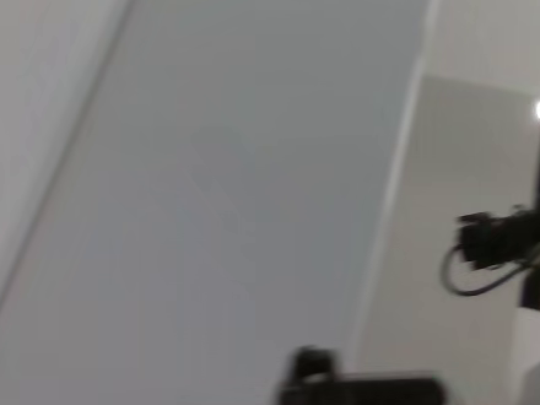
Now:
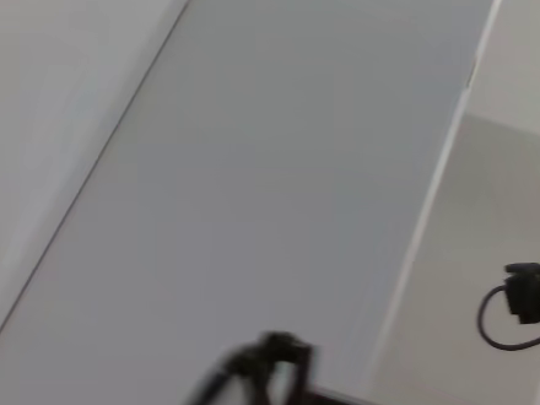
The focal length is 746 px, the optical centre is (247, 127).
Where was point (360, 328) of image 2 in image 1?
[342, 306]
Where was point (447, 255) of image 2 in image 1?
[416, 215]
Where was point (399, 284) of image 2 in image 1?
[376, 258]
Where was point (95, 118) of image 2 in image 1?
[52, 128]
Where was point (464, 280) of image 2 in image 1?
[435, 237]
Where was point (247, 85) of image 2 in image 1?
[203, 76]
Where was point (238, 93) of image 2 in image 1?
[195, 86]
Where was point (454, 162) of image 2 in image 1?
[414, 123]
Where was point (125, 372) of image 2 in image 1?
[114, 380]
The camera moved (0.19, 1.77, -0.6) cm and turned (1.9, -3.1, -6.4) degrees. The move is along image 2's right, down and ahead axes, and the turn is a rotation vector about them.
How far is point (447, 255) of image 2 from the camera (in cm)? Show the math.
Match in image 1: (416, 215)
Lens distortion: small
Without the rotation = (416, 215) rotated by (-1.9, 3.1, 6.4) degrees = (447, 262)
Disparity in y = 262 - 255 = 7 px, too small to triangulate
Depth ≈ 179.1 cm
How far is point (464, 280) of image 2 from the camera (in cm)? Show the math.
Match in image 1: (435, 237)
Lens distortion: small
Without the rotation = (435, 237) rotated by (-1.9, 3.1, 6.4) degrees = (465, 287)
Disparity in y = 287 - 280 = 7 px, too small to triangulate
Depth ≈ 176.1 cm
